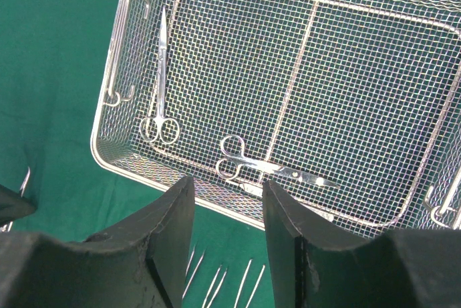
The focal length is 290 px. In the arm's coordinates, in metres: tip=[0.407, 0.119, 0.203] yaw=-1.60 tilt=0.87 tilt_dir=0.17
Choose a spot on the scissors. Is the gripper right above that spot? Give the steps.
Scissors: at (235, 157)
Going straight down, the gripper lands at: (267, 162)
Gap right in the picture ~ -0.036 m
Gap up in the picture ~ 0.005 m
Picture right, in the arm's axes = (cos(yaw), sin(yaw)) = (cos(-1.60), sin(-1.60)) = (-0.029, -1.000)
Picture up, in the arm's axes = (-sin(yaw), cos(yaw)) = (1.000, -0.029)
Move = gap right * picture right + gap up * picture up = -0.036 * (-0.029, -1.000) + 0.005 * (1.000, -0.029) = (0.006, 0.036) m
New position = tip + move = (0.407, 0.119) + (0.006, 0.036) = (0.413, 0.155) m
Distance to move = sqrt(0.006**2 + 0.036**2) = 0.036 m
Lined up (within 0.02 m)? 0.036 >= 0.02, so no
